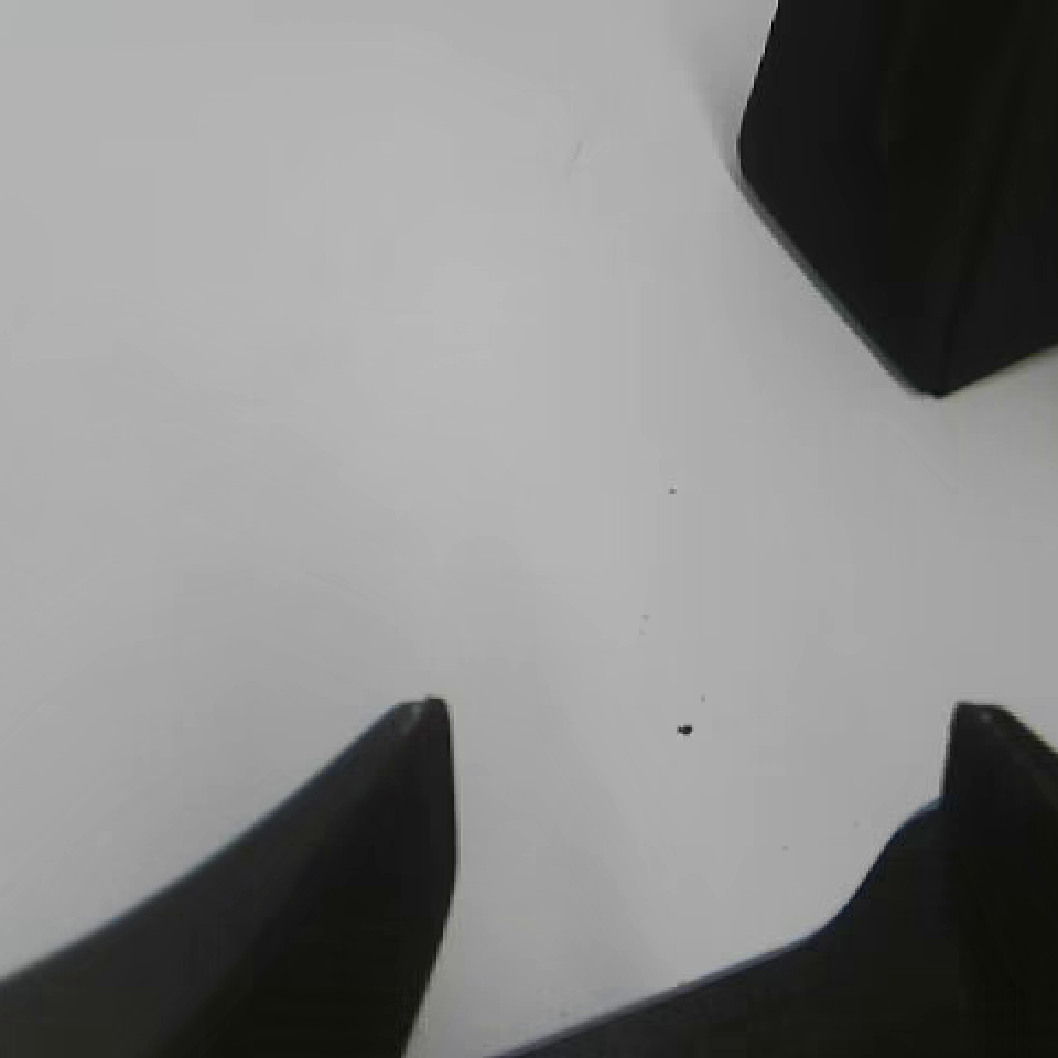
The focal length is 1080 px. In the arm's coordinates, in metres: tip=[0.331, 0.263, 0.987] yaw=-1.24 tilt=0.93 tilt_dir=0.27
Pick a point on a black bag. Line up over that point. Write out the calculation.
Black bag: at (937, 225)
Where the gripper would land: (624, 1041)
Error right in the image ≈ 0.101 m
Error up in the image ≈ 0.260 m
Image right, in the arm's axes = (cos(yaw), sin(yaw)) = (cos(-1.24), sin(-1.24)) = (0.325, -0.946)
Image up, in the arm's axes = (-sin(yaw), cos(yaw)) = (0.946, 0.325)
Move = error right · image right + error up · image up = 0.101 · (0.325, -0.946) + 0.260 · (0.946, 0.325) = (0.279, -0.011) m
New position = tip + move = (0.331, 0.263) + (0.279, -0.011) = (0.610, 0.252) m
Distance to move = √(0.279² + (-0.011)²) = 0.279 m
Lined up to begin with (within 0.02 m)? 0.279 ≥ 0.02, so no
